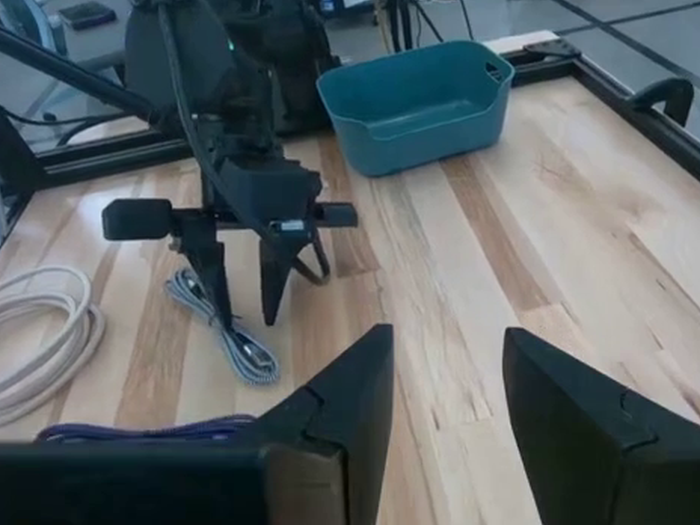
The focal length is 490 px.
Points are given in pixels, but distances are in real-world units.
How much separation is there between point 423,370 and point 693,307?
0.675 ft

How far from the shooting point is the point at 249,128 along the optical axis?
0.36 m

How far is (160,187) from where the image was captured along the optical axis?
2.012 feet

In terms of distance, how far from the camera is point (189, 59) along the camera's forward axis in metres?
0.31

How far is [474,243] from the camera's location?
433 mm

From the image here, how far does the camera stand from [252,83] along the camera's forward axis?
34.5 cm

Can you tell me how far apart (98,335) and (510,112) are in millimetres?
506

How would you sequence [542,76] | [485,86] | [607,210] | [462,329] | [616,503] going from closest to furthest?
[616,503]
[462,329]
[607,210]
[485,86]
[542,76]

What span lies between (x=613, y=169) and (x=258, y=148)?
350 mm

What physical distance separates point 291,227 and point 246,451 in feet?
1.02

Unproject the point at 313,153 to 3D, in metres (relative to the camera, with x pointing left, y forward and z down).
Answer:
(0.043, 0.608, -0.134)

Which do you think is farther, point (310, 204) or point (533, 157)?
point (533, 157)

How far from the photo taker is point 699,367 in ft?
0.98

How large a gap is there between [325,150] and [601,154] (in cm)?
31.7

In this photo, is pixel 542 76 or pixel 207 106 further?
pixel 542 76

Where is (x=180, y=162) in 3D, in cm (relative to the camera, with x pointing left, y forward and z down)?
(21.5, 65.4, -12.8)

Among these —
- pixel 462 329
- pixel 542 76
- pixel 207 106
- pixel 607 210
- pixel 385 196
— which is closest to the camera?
pixel 207 106

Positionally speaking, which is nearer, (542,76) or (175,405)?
(175,405)

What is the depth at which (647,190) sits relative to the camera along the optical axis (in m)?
0.44

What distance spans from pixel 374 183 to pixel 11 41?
40.5 centimetres

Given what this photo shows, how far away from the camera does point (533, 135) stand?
0.55m

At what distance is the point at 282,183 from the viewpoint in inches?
12.90

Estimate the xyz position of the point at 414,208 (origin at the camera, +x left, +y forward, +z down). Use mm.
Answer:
(-65, 486, -53)
